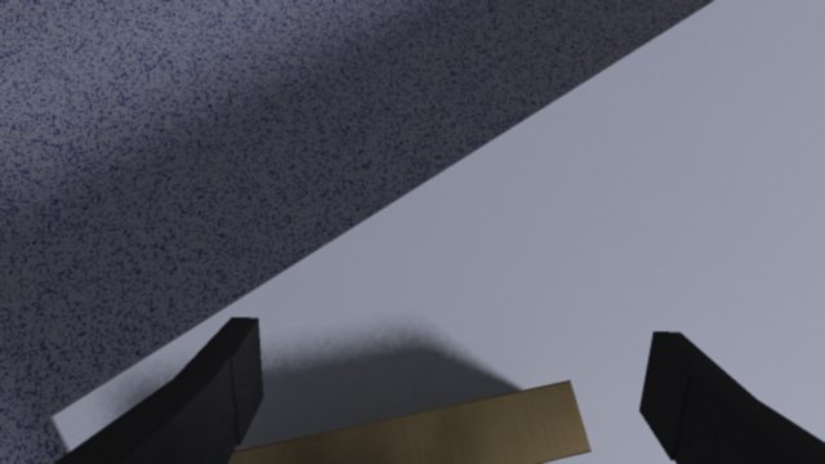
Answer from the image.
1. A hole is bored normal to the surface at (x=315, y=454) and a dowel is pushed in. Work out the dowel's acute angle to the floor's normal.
About 0°
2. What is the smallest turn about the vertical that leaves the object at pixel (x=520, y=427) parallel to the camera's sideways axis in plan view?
About 12°
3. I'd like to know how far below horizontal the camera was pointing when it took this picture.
About 68°
